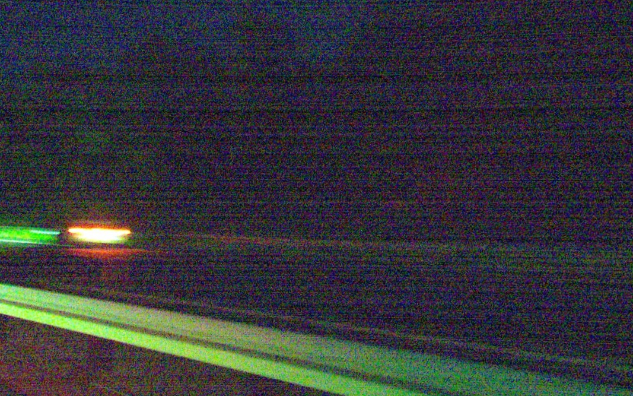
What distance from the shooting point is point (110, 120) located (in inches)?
1778

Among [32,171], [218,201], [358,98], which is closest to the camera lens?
[358,98]

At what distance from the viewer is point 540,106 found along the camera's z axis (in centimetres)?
2416

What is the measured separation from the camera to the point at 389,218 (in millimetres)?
29791

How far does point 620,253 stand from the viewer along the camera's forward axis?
20.0 meters

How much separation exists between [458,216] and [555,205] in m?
4.16

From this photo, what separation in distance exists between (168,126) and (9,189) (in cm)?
2247

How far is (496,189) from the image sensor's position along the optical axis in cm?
2672

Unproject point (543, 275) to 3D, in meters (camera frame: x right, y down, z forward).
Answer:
(6.78, 2.25, 18.42)

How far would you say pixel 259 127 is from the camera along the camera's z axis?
34989 mm

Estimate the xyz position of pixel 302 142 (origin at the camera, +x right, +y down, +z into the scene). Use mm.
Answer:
(-836, -3009, 33465)

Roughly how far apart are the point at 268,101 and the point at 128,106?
506 inches

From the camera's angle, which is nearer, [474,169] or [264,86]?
[474,169]

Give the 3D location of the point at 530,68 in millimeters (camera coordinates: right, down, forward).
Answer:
(8630, -5133, 24983)

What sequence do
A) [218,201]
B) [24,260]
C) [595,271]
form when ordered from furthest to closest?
[218,201], [595,271], [24,260]

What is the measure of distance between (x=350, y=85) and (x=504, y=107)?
339 inches

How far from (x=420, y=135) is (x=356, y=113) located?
371 centimetres

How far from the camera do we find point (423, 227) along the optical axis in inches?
1112

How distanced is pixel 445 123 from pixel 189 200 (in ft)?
60.2

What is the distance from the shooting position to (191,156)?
38.2m

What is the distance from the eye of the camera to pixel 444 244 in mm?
23385

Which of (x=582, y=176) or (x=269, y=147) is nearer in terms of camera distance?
(x=582, y=176)
